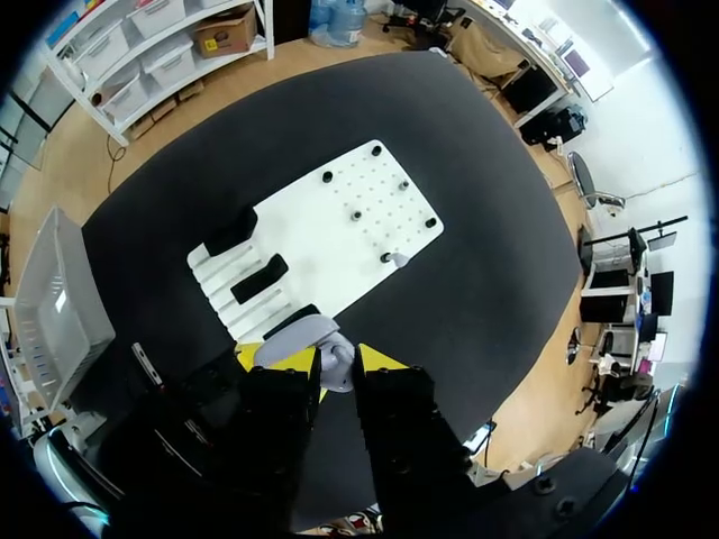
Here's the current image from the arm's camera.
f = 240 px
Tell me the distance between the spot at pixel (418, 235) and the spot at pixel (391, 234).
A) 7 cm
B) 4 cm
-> B
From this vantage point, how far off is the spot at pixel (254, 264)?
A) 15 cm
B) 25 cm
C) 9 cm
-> B
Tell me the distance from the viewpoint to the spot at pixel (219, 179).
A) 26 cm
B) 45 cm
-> A
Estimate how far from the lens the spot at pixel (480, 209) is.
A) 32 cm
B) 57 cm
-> A
